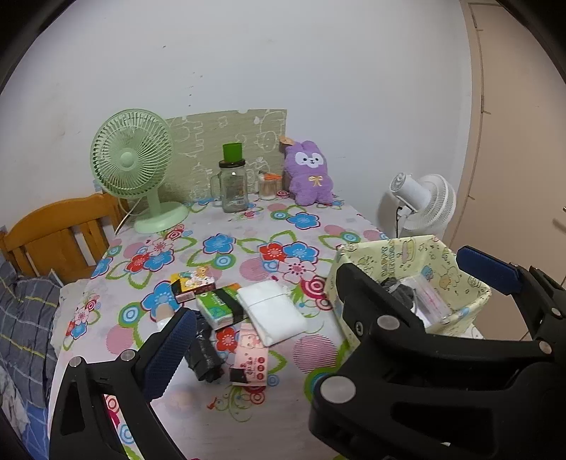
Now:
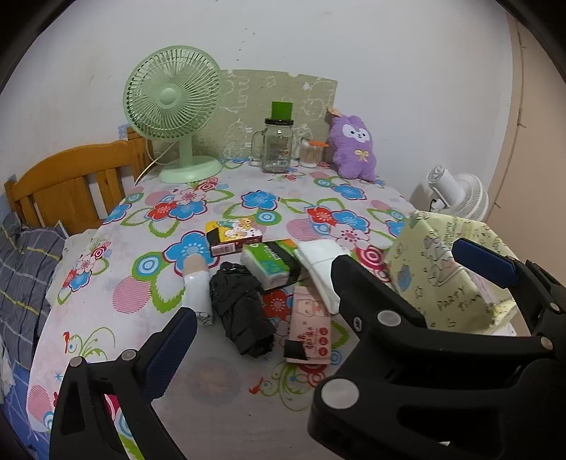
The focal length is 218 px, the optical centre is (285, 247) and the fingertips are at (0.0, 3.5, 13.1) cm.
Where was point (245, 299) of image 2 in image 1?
[200, 337]
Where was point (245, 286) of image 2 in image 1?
[200, 327]
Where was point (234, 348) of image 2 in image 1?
[193, 375]
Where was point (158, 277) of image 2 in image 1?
[138, 324]
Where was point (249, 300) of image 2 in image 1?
[203, 338]
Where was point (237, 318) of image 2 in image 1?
[193, 353]
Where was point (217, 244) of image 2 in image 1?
[180, 293]
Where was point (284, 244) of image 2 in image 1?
[230, 289]
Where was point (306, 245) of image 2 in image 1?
[245, 290]
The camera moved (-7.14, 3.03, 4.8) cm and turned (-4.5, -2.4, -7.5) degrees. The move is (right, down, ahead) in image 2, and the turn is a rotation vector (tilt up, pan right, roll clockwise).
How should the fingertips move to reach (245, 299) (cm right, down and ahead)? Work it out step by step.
In image 1: (200, 337)
Lens distortion: too large to triangulate
Depth ~ 18.9 cm
Right of the camera ~ -3.6 cm
Down from the camera ~ 4.6 cm
From the fingertips = (right, down, depth) - fingertips = (-3.6, 4.6, 18.9) - (0.0, 3.5, 13.1) = (-3.6, 1.1, 5.8) cm
Would the fingertips close on that exact spot? no
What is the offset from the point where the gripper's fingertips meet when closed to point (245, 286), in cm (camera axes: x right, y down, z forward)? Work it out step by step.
In image 1: (200, 327)
Lens distortion: too large to triangulate
Depth ~ 19.7 cm
Right of the camera = (x - centre x) * depth / focal length = (245 - 285) * 19.7 / 218 = -3.6 cm
Down from the camera = (y - centre y) * depth / focal length = (286 - 247) * 19.7 / 218 = 3.5 cm
From the fingertips = (right, down, depth) - fingertips = (-3.6, 3.5, 19.7) - (0.0, 3.5, 13.1) = (-3.6, 0.0, 6.6) cm
Would the fingertips close on that exact spot? no
